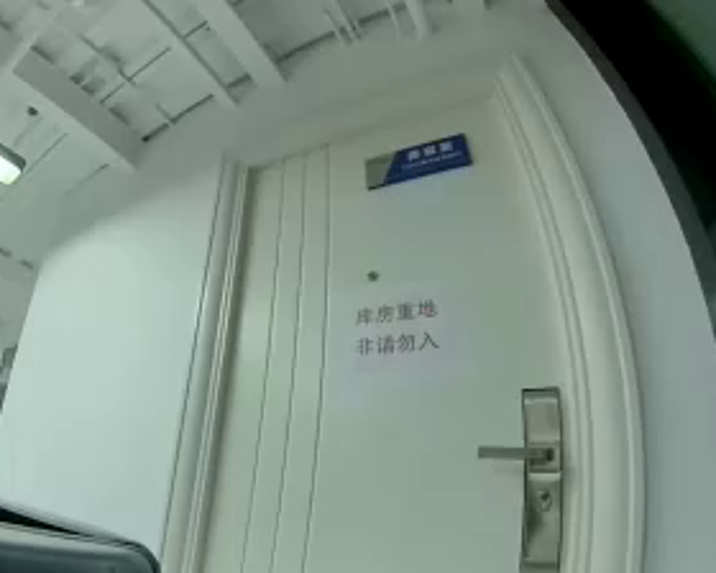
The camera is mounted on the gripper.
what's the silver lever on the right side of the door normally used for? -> it's used to open the door.
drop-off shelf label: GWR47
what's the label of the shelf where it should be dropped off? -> the drop-off shelf label is GWR47.
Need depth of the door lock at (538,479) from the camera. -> 67.2 centimetres from the camera.
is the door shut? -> yes, the door is shut.
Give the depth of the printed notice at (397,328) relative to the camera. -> Its depth is about 92.2 centimetres.
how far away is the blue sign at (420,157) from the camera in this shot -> 115.3 centimetres, roughly.
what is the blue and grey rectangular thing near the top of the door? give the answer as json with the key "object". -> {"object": "sign"}
